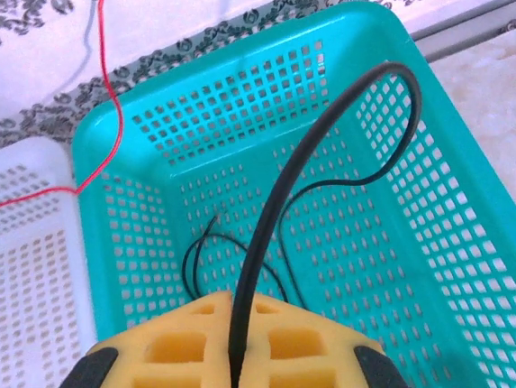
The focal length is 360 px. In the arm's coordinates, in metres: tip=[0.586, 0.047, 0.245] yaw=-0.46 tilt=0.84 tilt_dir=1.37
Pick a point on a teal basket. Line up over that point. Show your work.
Teal basket: pixel (402, 257)
Spot straight below the gripper: (300, 306)
Gap right in the picture ≈ 0.086 m
Gap up in the picture ≈ 0.037 m
Picture right, in the arm's axes = (cos(yaw), sin(yaw)) = (cos(-0.46), sin(-0.46)) = (0.896, -0.444)
Picture up, in the arm's axes = (-sin(yaw), cos(yaw)) = (0.444, 0.896)
Move = gap right · picture right + gap up · picture up = 0.086 · (0.896, -0.444) + 0.037 · (0.444, 0.896) = (0.093, -0.005) m
New position = tip + move = (0.586, 0.047) + (0.093, -0.005) = (0.679, 0.042) m
Length of the move = √(0.093² + (-0.005)²) = 0.093 m
Lined up already (within 0.02 m)? 0.093 ≥ 0.02, so no
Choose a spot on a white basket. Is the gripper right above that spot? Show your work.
White basket: pixel (13, 262)
Spot straight below the gripper: (300, 306)
Gap right in the picture ≈ -0.301 m
Gap up in the picture ≈ 0.044 m
Picture right, in the arm's axes = (cos(yaw), sin(yaw)) = (cos(-0.46), sin(-0.46)) = (0.896, -0.444)
Picture up, in the arm's axes = (-sin(yaw), cos(yaw)) = (0.444, 0.896)
Move = gap right · picture right + gap up · picture up = -0.301 · (0.896, -0.444) + 0.044 · (0.444, 0.896) = (-0.250, 0.173) m
New position = tip + move = (0.586, 0.047) + (-0.250, 0.173) = (0.336, 0.220) m
Length of the move = √((-0.250)² + 0.173²) = 0.304 m
Lined up (within 0.02 m)? 0.304 ≥ 0.02, so no
